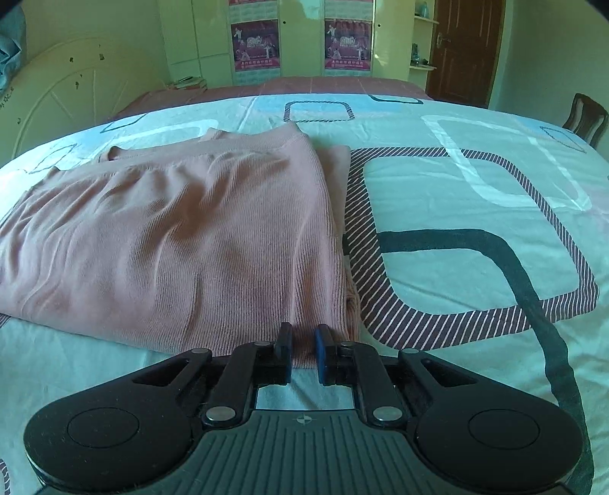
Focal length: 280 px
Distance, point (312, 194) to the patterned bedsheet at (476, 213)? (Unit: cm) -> They're about 15.8cm apart.
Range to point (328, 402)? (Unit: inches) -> Looks like 4.9in.
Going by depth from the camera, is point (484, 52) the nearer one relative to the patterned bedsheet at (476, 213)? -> no
